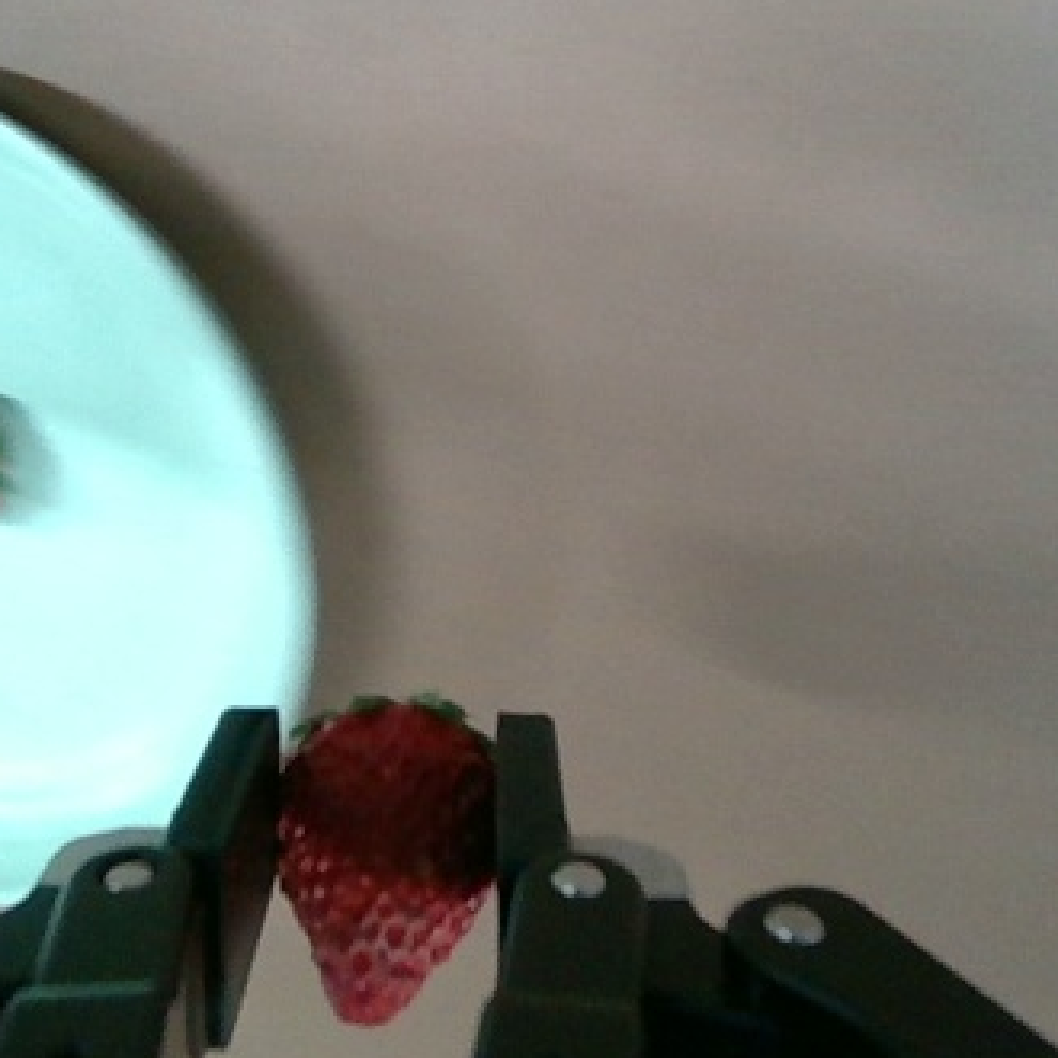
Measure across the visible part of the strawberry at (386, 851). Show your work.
Physical size ≈ 3.8 cm
Endpoints: (386, 700), (386, 1021)
Apparent size = 1021 − 700 = 321 px
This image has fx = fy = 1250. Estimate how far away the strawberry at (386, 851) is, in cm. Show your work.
Depth = focal length × physical size / apparent size = 1250 × 3.8 / 321 = 14.8 cm
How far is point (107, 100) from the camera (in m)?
0.240
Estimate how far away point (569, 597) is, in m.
0.259
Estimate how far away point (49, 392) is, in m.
0.261
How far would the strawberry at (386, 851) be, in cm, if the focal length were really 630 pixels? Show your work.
Depth = focal length × physical size / apparent size = 630 × 3.8 / 321 = 7.5 cm
